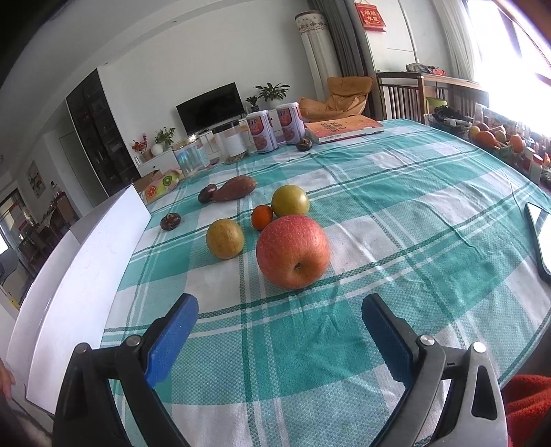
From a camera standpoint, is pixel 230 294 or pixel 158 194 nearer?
pixel 230 294

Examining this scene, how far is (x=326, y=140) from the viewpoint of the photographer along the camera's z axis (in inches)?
19.72

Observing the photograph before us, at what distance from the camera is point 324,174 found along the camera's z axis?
0.371 metres

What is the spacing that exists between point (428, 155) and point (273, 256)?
15.89 inches

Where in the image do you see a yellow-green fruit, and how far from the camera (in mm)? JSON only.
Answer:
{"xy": [290, 200], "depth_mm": 266}

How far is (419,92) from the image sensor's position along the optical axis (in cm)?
121.3

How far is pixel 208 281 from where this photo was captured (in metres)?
0.243

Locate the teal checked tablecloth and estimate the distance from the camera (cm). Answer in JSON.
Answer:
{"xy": [396, 241], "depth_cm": 21.1}

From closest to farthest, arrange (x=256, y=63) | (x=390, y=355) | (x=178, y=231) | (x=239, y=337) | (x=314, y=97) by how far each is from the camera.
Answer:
1. (x=390, y=355)
2. (x=239, y=337)
3. (x=178, y=231)
4. (x=256, y=63)
5. (x=314, y=97)

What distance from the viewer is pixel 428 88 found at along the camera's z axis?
5.182 ft

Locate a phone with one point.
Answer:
[541,237]

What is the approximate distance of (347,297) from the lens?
18.1cm

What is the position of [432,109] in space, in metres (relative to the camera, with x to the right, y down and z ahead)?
(1.490, -1.234, 1.365)

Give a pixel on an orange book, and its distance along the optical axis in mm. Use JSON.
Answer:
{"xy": [344, 128], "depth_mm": 512}

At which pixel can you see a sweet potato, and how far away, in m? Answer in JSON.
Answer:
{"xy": [236, 187], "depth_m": 0.369}

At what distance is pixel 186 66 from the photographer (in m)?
1.961

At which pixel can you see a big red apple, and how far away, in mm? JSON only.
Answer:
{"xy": [293, 251], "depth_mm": 168}

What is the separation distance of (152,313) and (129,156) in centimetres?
324.0

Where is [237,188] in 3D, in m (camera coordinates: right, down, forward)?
(-0.074, -0.086, 0.369)

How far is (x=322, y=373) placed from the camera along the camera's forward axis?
5.26 inches

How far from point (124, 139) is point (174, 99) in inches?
36.48

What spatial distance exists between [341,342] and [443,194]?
0.266m
